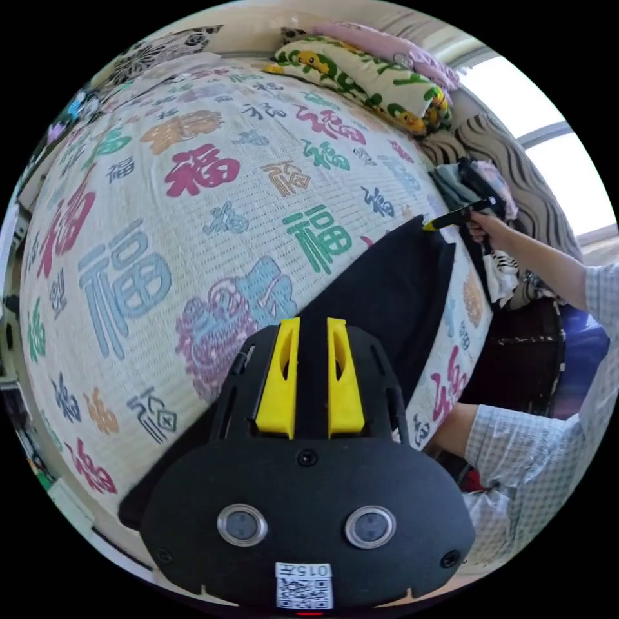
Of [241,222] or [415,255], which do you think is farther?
[415,255]

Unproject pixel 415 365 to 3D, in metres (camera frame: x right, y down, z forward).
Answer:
(0.156, 0.074, 0.238)

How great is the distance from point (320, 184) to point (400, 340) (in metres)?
0.251

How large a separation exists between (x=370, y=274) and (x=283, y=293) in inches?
4.70

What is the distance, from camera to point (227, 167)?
18.0cm

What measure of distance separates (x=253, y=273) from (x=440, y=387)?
1.171ft

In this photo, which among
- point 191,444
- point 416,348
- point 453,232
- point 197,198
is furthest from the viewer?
point 453,232

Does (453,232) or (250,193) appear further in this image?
(453,232)

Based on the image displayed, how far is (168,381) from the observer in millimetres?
136

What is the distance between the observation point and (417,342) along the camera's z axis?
244 mm

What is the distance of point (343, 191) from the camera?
0.779ft

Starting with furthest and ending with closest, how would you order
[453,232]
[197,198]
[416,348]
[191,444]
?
[453,232]
[416,348]
[197,198]
[191,444]

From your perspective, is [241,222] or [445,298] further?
[445,298]

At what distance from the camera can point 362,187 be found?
25.5 centimetres

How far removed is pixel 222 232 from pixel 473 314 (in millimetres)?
569

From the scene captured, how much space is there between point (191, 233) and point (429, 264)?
37.0 centimetres

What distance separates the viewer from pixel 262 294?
18.1 centimetres

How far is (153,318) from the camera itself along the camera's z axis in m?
0.138

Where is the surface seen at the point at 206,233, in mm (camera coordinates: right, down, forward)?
(-113, -89, 166)

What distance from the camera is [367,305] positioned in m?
0.219

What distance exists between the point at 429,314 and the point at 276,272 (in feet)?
0.806

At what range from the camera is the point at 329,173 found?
0.234 meters

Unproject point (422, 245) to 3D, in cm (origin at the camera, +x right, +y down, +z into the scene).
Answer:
(20.7, -13.0, 28.5)
